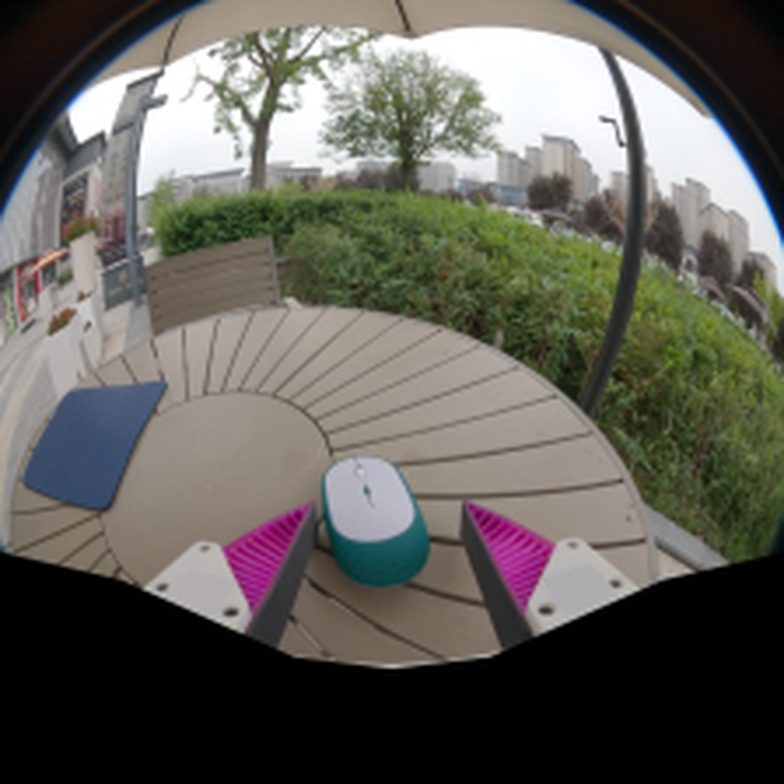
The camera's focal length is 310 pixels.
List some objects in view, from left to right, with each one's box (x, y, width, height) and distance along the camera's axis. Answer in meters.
1. teal computer mouse: [322, 455, 108, 133], 0.163 m
2. black metal pole: [581, 49, 67, 367], 0.654 m

